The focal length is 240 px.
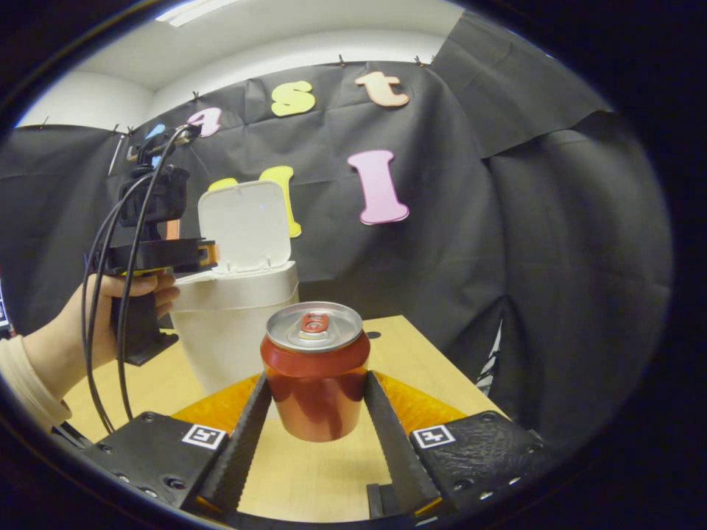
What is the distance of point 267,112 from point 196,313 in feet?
3.230

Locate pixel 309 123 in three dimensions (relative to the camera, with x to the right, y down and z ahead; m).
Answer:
(-0.152, -0.655, 0.780)

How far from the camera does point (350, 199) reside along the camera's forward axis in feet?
2.557

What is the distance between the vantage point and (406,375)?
1.462 ft

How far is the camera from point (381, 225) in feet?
2.577

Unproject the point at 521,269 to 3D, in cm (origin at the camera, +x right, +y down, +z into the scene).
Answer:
(57.8, 1.2, 64.9)

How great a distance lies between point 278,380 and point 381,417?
0.193 feet

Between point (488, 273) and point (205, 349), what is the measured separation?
0.882m

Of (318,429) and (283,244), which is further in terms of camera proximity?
(283,244)

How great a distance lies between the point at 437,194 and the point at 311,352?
822mm

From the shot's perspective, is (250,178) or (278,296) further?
(250,178)

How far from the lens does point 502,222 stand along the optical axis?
74.2 centimetres

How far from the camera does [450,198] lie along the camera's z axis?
0.776m

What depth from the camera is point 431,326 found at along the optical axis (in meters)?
0.825

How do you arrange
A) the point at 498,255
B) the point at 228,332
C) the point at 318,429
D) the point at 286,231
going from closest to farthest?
the point at 318,429, the point at 228,332, the point at 286,231, the point at 498,255

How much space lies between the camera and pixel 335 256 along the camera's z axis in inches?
31.32

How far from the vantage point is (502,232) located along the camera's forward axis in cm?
74.5

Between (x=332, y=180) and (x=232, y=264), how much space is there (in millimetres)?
507

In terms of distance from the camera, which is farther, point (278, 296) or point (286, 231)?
point (286, 231)

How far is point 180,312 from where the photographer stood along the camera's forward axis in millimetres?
259

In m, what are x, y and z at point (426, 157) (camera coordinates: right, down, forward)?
(0.283, -0.452, 0.765)

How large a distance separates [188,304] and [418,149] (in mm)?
882

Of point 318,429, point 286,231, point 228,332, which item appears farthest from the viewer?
point 286,231
